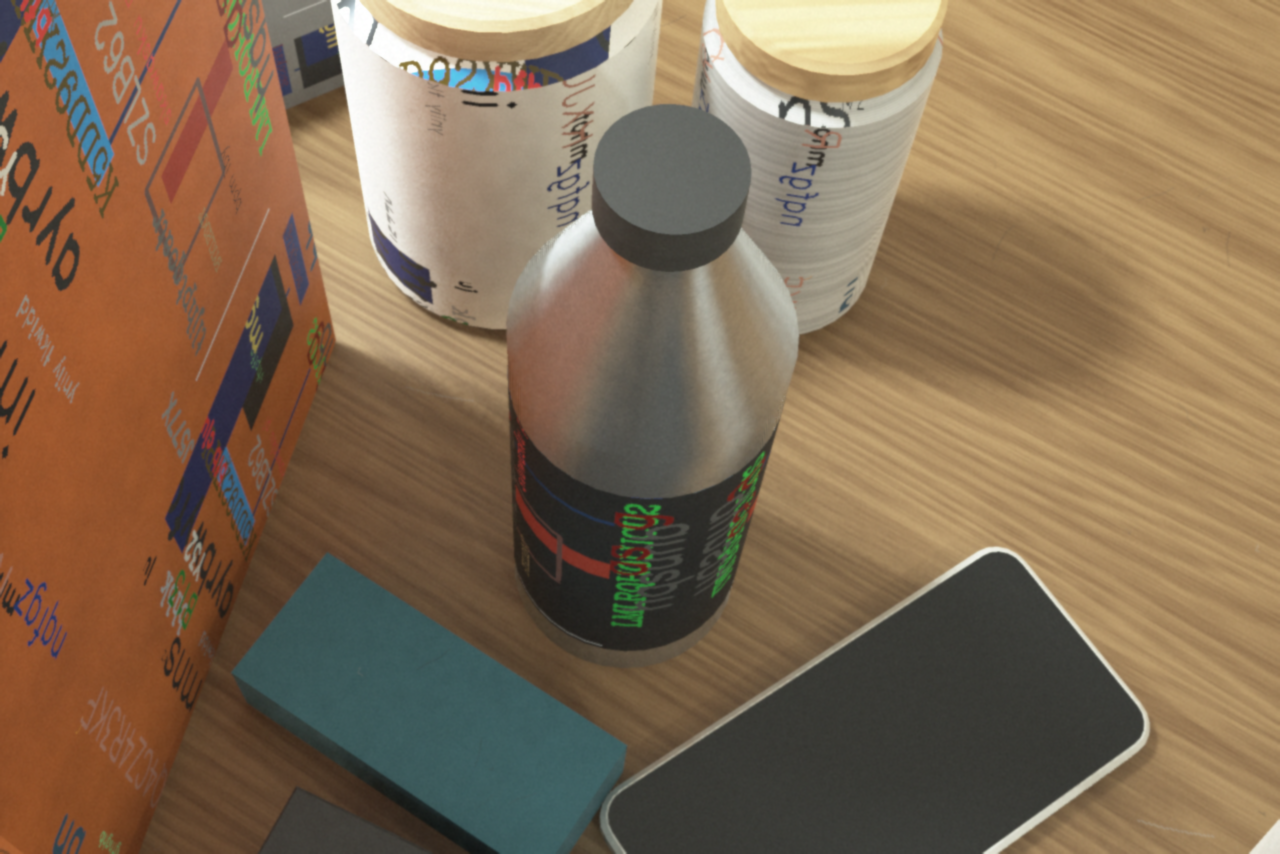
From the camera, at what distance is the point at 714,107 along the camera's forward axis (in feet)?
1.458

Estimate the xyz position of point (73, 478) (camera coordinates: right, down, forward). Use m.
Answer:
(-0.116, 0.011, 0.338)

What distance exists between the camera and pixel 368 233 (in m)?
0.537

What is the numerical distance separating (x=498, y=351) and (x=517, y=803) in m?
0.152

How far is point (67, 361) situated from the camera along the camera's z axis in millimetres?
321

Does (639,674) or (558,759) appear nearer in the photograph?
(558,759)

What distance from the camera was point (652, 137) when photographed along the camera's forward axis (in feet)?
1.037

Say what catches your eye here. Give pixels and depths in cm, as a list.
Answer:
- phone (900, 735): 46.3 cm
- bottle (645, 394): 34.2 cm

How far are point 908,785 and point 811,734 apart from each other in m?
0.030

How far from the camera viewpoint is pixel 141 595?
0.397 meters

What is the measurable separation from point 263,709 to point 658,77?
25.4cm

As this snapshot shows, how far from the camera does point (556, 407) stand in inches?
13.89

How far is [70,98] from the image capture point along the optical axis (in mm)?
295

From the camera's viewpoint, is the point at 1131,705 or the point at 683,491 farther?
the point at 1131,705

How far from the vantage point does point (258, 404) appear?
0.453 m

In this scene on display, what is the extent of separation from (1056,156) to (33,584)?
374mm

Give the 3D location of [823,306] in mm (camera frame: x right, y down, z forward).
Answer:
(56, -37, 511)

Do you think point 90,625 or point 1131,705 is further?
point 1131,705
